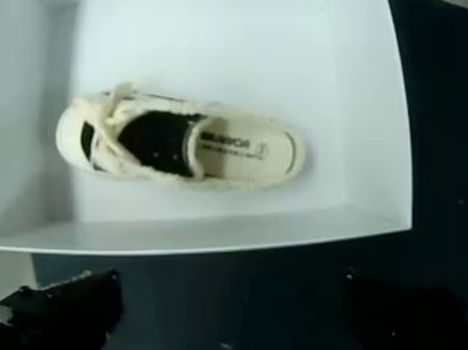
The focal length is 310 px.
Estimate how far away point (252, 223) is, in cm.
28.7
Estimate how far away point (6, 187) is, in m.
0.260
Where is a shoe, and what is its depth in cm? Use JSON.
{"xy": [123, 131], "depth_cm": 27.6}
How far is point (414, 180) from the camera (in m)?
0.350
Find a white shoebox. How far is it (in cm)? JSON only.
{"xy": [252, 8], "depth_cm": 34.0}
